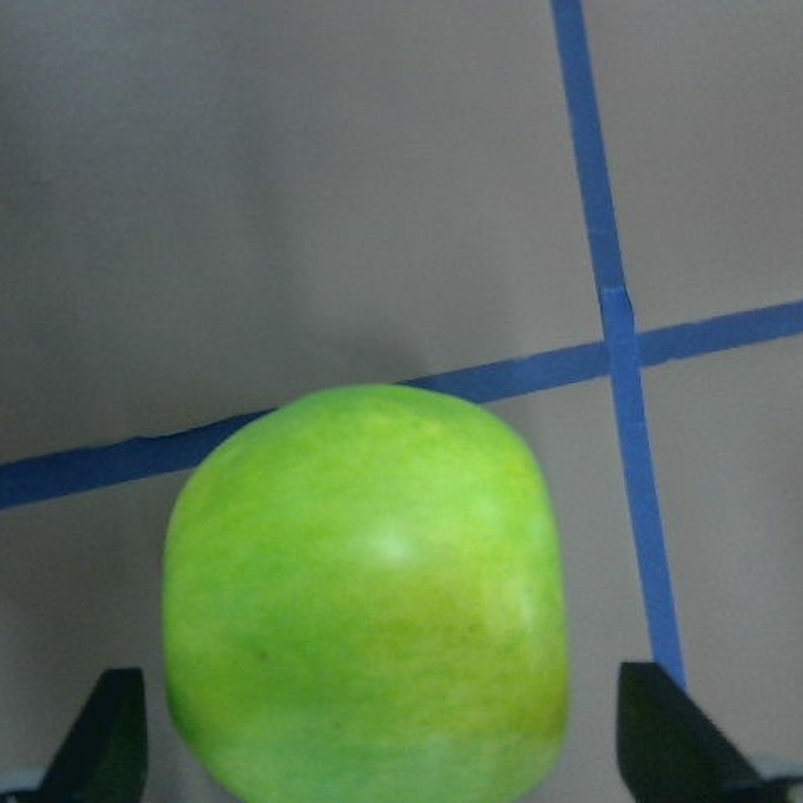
[request] Am I, at my fingertips, closer than 1.6 in to the green apple? Yes or no?
[reply] No.
